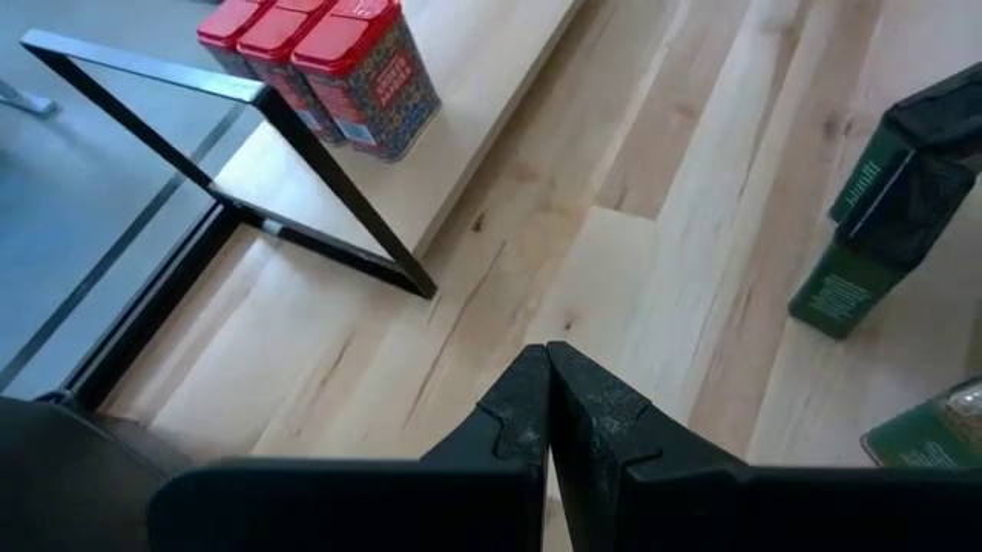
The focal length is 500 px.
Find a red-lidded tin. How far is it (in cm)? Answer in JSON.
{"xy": [356, 55], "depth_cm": 28.1}
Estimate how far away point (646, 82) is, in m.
0.382
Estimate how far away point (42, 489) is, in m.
0.190
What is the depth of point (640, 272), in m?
0.309
